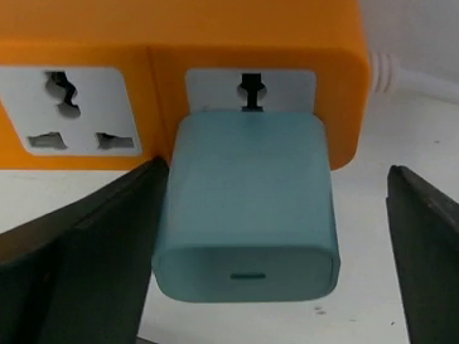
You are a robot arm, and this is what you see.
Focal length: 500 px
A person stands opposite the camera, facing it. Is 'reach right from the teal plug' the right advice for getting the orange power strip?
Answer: yes
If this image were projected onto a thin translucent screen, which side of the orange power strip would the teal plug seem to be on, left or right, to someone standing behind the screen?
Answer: left
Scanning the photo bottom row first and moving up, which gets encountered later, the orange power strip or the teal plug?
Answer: the orange power strip
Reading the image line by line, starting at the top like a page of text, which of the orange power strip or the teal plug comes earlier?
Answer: the orange power strip
